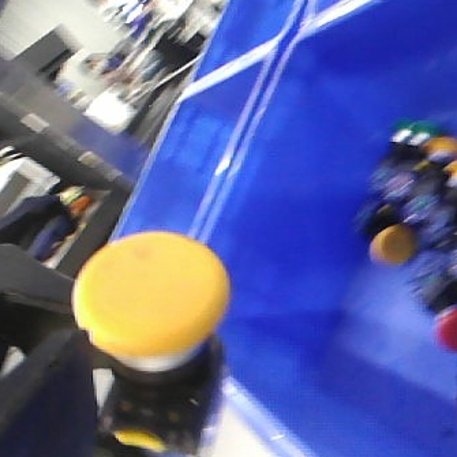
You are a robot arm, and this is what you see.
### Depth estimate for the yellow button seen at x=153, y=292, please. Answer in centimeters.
Approximately 16.7 centimeters

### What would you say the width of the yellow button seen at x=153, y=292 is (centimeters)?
Approximately 3.9 centimeters

